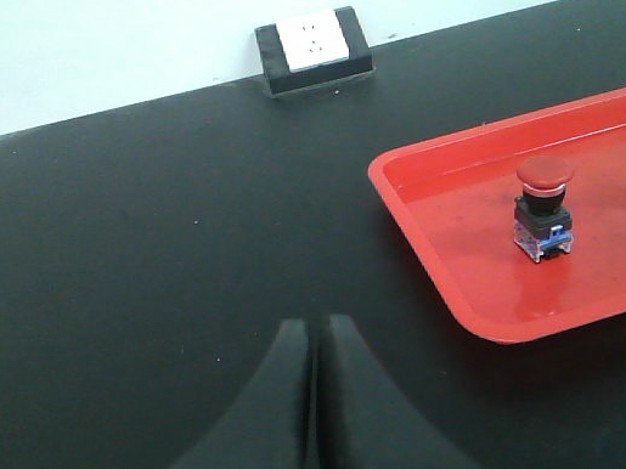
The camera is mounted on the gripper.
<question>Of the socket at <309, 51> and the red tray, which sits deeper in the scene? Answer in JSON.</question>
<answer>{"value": "socket"}</answer>
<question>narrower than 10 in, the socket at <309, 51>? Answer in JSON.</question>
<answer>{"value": true}</answer>
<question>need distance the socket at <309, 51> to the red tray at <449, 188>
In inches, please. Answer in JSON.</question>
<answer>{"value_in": 14}</answer>
